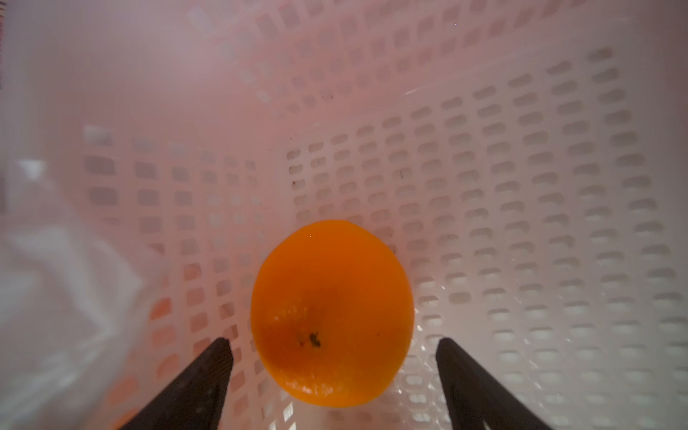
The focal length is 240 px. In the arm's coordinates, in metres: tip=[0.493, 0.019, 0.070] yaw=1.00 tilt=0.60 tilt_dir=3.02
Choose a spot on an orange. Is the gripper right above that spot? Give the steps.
Orange: pixel (331, 298)
Where the gripper would land: (334, 351)
Gap right in the image ≈ 0.000 m
Gap up in the image ≈ 0.020 m
Image right, in the arm's axes = (cos(yaw), sin(yaw)) = (cos(1.00), sin(1.00)) = (0.540, 0.841)
Image up, in the arm's axes = (-sin(yaw), cos(yaw)) = (-0.841, 0.540)
Move = gap right × image right + gap up × image up = 0.000 × (0.540, 0.841) + 0.020 × (-0.841, 0.540) = (-0.017, 0.011) m
New position = tip + move = (0.493, 0.019) + (-0.017, 0.011) = (0.476, 0.030) m
Length of the move = √((-0.017)² + 0.011²) = 0.02025 m
Lined up (within 0.02 m)? 0.02025 ≥ 0.02, so no
